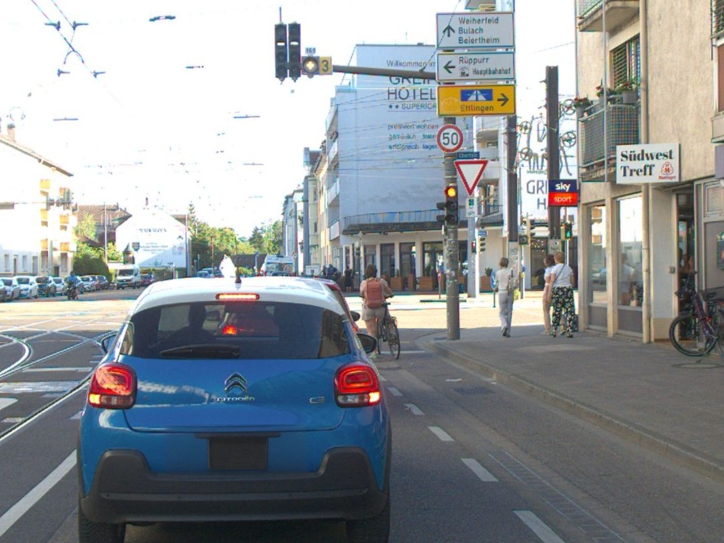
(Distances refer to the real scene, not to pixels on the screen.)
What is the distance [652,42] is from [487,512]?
44.4ft

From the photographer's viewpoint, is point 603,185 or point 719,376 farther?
point 603,185

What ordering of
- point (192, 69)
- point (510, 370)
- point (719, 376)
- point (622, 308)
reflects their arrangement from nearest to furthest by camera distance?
point (719, 376)
point (510, 370)
point (622, 308)
point (192, 69)

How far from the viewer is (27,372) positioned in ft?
55.3

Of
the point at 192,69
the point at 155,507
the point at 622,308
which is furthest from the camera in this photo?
the point at 192,69

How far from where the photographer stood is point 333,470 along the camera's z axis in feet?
18.2

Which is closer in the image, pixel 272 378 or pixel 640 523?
pixel 272 378

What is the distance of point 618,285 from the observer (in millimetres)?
21183

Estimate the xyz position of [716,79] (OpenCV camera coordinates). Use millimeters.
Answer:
(4788, -2472, 14686)

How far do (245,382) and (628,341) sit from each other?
49.7 feet

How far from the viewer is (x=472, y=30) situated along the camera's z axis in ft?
76.3

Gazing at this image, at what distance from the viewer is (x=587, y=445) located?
31.5 feet

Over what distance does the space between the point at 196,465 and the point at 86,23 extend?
14.0 meters

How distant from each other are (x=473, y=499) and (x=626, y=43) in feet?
50.3

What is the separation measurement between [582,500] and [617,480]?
663mm

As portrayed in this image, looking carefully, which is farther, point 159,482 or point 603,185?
point 603,185

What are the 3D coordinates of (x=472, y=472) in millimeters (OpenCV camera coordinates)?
(871, 1510, 8585)

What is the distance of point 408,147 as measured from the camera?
2926 inches

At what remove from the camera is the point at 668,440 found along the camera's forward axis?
9249 mm

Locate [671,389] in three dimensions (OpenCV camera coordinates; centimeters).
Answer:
(356, 129, 1257)

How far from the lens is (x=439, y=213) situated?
7455 centimetres

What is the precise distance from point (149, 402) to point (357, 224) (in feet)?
226

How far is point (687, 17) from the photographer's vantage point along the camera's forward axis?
17312mm
